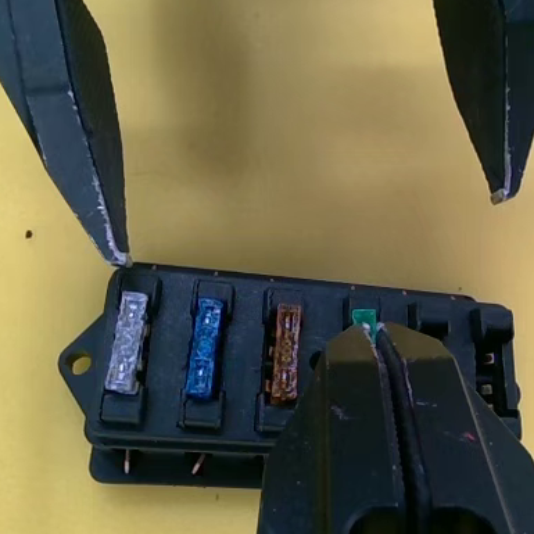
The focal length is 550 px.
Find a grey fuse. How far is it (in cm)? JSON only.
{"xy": [124, 366], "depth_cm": 10.5}
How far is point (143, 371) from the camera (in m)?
0.11
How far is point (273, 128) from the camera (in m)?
0.15
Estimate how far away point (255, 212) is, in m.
0.14
